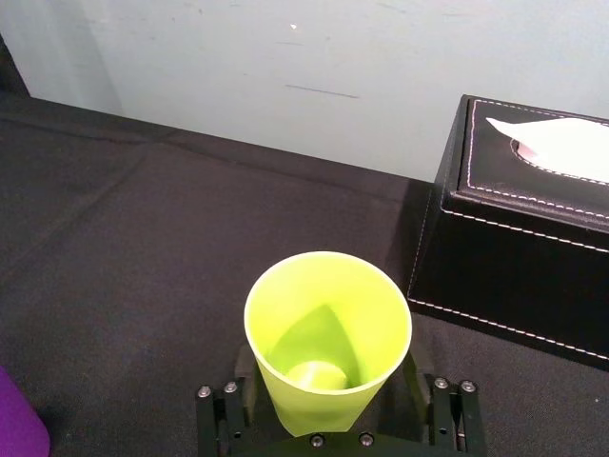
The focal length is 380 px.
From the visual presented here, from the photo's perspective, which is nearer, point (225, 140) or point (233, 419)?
point (233, 419)

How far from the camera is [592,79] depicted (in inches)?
18.28

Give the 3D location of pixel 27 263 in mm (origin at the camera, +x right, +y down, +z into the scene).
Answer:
(-197, 20, 260)

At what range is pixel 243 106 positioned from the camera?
664 millimetres

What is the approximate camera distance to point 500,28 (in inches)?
18.19

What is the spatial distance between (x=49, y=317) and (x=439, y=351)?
9.45 inches

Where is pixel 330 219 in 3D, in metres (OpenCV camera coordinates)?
(0.018, -0.012, 0.306)

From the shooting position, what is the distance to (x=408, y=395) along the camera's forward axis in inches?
8.06

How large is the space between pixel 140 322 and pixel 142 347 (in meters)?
0.018

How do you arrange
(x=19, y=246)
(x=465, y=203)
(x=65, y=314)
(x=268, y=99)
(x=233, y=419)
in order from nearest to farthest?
(x=233, y=419)
(x=465, y=203)
(x=65, y=314)
(x=19, y=246)
(x=268, y=99)

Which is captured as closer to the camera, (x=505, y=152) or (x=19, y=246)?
(x=505, y=152)

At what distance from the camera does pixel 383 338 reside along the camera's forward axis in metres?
0.170

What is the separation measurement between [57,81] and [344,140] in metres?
0.629

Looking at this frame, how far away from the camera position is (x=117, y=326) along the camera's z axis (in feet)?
0.747

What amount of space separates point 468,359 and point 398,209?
0.449 ft

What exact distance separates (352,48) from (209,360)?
0.485m

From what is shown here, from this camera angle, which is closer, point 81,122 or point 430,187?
point 430,187

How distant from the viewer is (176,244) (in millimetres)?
280

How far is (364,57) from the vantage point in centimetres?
54.1

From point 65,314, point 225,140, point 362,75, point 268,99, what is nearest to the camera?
point 65,314

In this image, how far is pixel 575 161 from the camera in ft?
0.658

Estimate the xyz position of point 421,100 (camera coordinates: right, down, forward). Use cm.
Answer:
(16.7, -19.9, 55.2)

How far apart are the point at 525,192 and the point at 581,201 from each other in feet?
0.087
